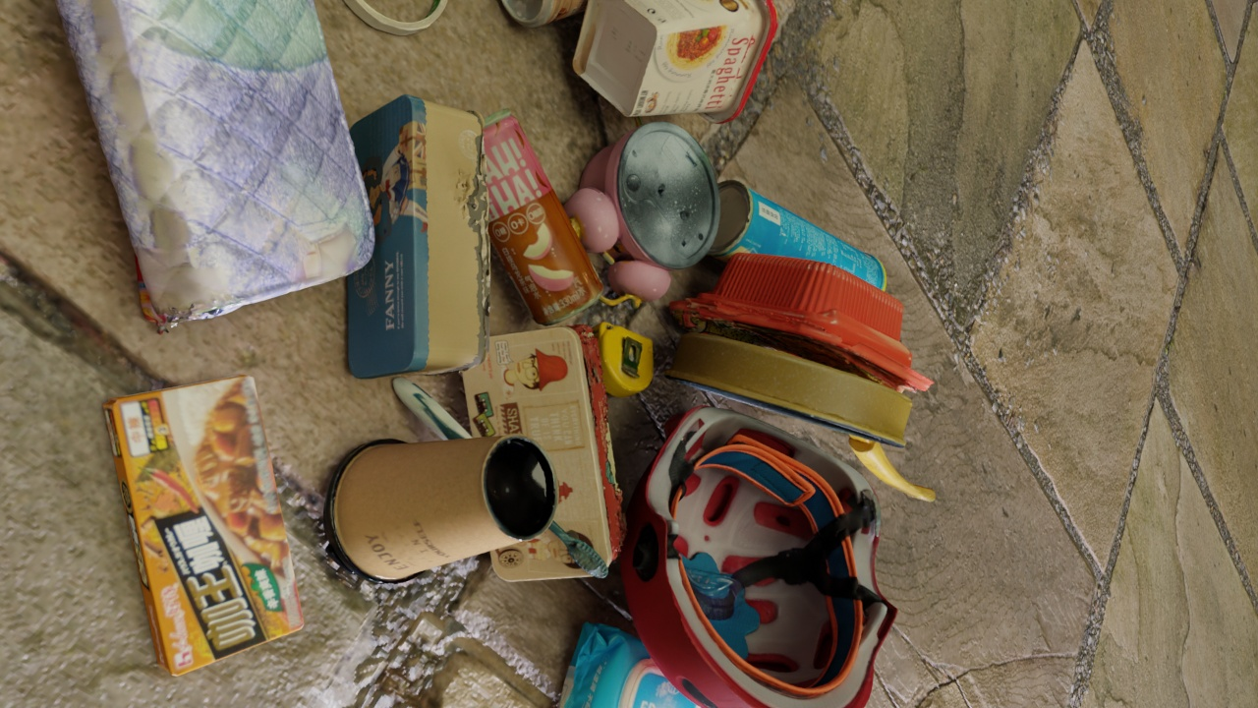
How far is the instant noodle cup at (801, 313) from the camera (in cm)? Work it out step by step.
Edge pixels: (669, 308), (933, 383)
Physical size across the line of sight: about 22.9 cm
Apparent size = sqrt((933 - 669)^2 + (383 - 308)^2) = 274 px
Focal length: about 900 px
Depth = focal length * physical size / apparent size = 900 * 22.9 / 274 = 75.2 cm
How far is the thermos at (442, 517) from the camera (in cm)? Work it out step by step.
Edge pixels: (325, 512), (556, 505)
Physical size across the line of sight: about 14.1 cm
Apparent size = sqrt((556 - 325)^2 + (512 - 505)^2) = 231 px
Depth = focal length * physical size / apparent size = 900 * 14.1 / 231 = 54.9 cm
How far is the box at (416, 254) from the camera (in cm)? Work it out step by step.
Edge pixels: (408, 94), (406, 374)
Physical size across the line of sight: about 17.7 cm
Apparent size = sqrt((408 - 406)^2 + (374 - 94)^2) = 280 px
Depth = focal length * physical size / apparent size = 900 * 17.7 / 280 = 56.9 cm
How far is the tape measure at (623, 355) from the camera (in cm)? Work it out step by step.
Edge pixels: (620, 326), (620, 397)
Physical size across the line of sight: about 5.7 cm
Apparent size = 397 - 326 = 71 px
Depth = focal length * physical size / apparent size = 900 * 5.7 / 71 = 72.3 cm
